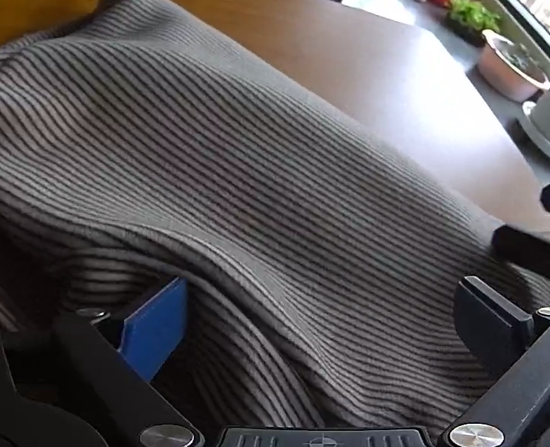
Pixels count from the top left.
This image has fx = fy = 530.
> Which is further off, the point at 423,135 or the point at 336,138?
the point at 423,135
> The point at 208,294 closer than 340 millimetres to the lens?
yes
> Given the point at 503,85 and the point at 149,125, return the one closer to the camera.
the point at 149,125
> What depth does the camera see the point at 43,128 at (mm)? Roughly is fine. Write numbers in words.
one hundred sixty-two millimetres
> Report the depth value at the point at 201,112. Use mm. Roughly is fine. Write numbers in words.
one hundred eighty-two millimetres
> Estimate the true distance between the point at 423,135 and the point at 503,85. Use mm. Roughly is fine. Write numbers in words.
one thousand eight hundred nineteen millimetres
